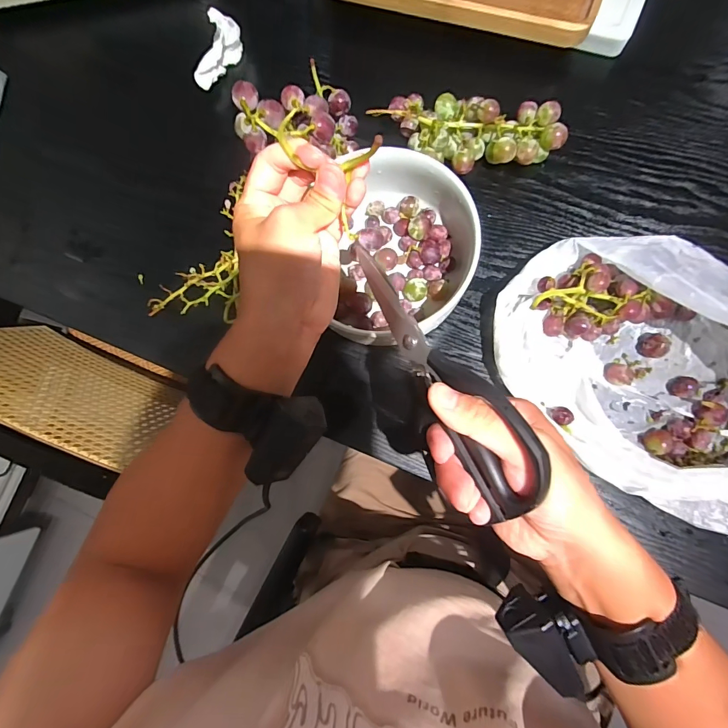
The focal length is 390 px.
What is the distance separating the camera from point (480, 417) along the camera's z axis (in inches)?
8.62

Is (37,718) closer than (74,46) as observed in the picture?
Yes

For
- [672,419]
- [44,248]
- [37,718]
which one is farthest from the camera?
[44,248]

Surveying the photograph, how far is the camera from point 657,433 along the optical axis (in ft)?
1.16

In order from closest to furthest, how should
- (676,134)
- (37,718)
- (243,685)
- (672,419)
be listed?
(37,718), (243,685), (672,419), (676,134)

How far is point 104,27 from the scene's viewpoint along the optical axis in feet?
1.74

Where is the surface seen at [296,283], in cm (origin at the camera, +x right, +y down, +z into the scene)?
(-4.2, -5.0, 24.2)

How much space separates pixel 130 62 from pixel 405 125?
0.40 metres

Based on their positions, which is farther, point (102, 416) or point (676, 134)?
point (102, 416)

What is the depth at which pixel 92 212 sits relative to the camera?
0.48 metres

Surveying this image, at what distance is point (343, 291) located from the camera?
393 millimetres

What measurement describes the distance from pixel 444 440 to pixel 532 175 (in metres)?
0.33

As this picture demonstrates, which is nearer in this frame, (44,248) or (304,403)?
(304,403)

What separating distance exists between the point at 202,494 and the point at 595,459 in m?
0.33

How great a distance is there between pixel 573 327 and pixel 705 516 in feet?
0.63

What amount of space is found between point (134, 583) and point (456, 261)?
376mm

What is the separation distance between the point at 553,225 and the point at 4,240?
65.0 cm

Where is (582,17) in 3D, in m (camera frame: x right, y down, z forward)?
(0.219, -0.347, 0.389)

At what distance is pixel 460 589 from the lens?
1.181 ft

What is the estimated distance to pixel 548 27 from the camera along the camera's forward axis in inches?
15.56

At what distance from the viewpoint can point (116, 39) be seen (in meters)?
0.53

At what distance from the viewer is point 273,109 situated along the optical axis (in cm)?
26.9

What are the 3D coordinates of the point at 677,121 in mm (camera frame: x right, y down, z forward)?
(329, -254, 407)
